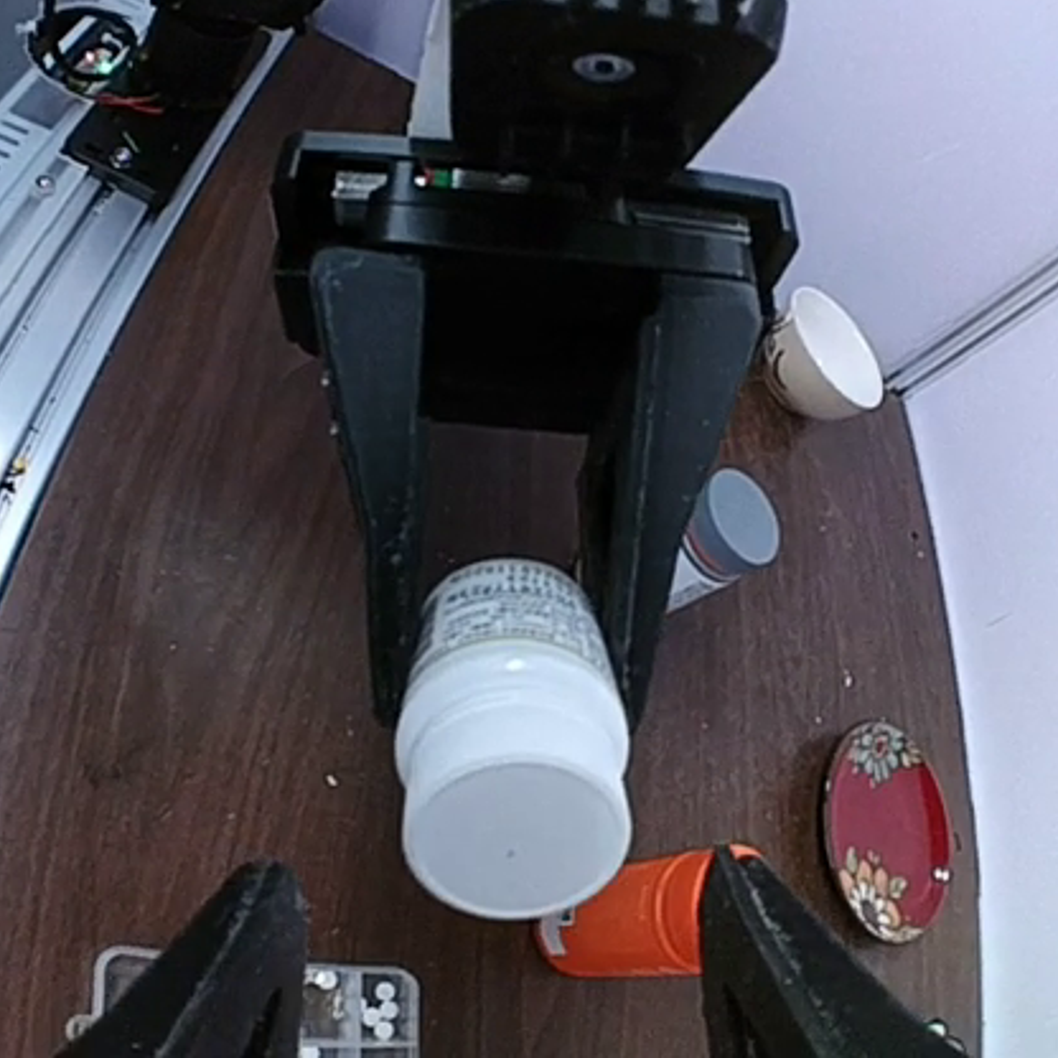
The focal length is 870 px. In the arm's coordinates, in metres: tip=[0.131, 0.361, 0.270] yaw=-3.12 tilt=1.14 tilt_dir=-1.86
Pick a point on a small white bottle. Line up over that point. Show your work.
Small white bottle: pixel (733, 537)
Where the gripper would land: (472, 907)
Gap right in the image: about 0.226 m
Gap up in the image: about 0.183 m
Image right, in the arm's axes = (cos(yaw), sin(yaw)) = (cos(-3.12), sin(-3.12)) = (-1.000, -0.022)
Image up, in the arm's axes = (-sin(yaw), cos(yaw)) = (0.022, -1.000)
Move = gap right * image right + gap up * image up = 0.226 * (-1.000, -0.022) + 0.183 * (0.022, -1.000) = (-0.222, -0.188) m
New position = tip + move = (0.131, 0.361) + (-0.222, -0.188) = (-0.091, 0.173) m
Length of the move = sqrt((-0.222)^2 + (-0.188)^2) = 0.291 m
Lined up before the move (within 0.02 m)? 0.291 >= 0.02, so no
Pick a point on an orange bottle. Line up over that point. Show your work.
Orange bottle: pixel (637, 929)
Where the gripper would land: (472, 907)
Gap right in the image: about 0.184 m
Gap up in the image: about 0.010 m, ignoring height (the point only appears below the landing spot because of the viewpoint)
Image right, in the arm's axes = (cos(yaw), sin(yaw)) = (cos(-3.12), sin(-3.12)) = (-1.000, -0.022)
Image up, in the arm's axes = (-sin(yaw), cos(yaw)) = (0.022, -1.000)
Move = gap right * image right + gap up * image up = 0.184 * (-1.000, -0.022) + 0.010 * (0.022, -1.000) = (-0.184, -0.014) m
New position = tip + move = (0.131, 0.361) + (-0.184, -0.014) = (-0.053, 0.347) m
Length of the move = sqrt((-0.184)^2 + (-0.014)^2) = 0.185 m
Lined up before the move (within 0.02 m)? 0.185 >= 0.02, so no
